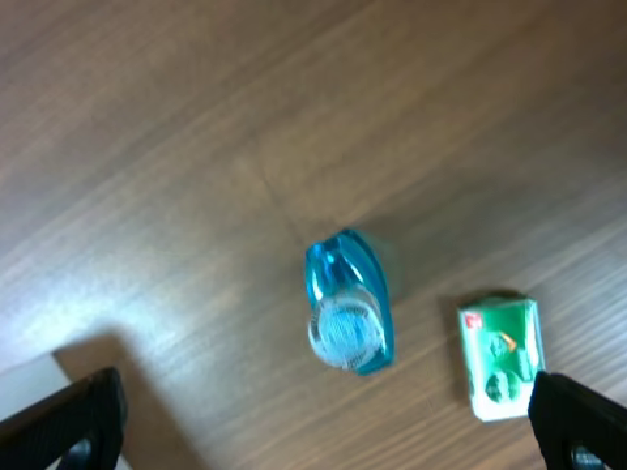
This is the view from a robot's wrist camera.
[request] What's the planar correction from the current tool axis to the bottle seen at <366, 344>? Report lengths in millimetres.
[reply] right by 14 millimetres, down by 76 millimetres
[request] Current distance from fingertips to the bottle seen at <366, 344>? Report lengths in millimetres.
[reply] approximately 133 millimetres
